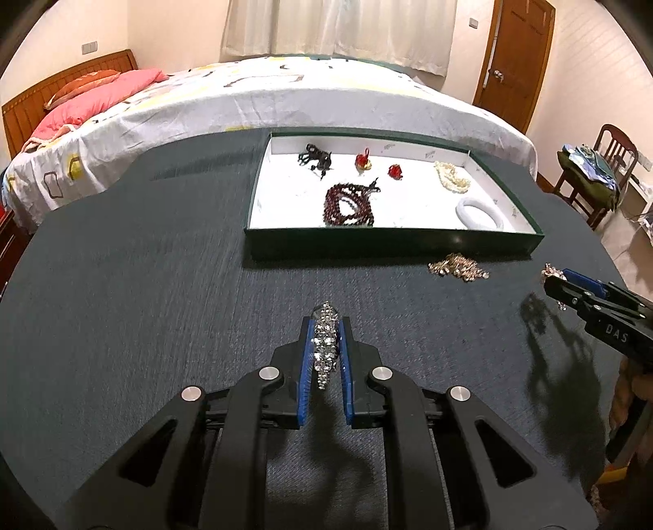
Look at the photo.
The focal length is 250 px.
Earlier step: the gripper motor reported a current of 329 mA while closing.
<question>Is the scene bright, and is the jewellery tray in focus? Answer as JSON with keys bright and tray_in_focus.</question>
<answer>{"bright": true, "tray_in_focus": true}</answer>
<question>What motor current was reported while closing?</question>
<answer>The gripper motor reported a current of 329 mA.</answer>
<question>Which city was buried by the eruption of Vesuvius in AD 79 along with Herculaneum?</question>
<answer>Pompeii was buried along with Herculaneum.</answer>
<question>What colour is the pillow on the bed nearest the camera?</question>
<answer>Pinkish red</answer>
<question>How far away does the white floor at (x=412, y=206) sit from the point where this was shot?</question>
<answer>27.2 centimeters.</answer>
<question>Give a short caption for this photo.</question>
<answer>Grippers handling jewellery in a bedroom</answer>
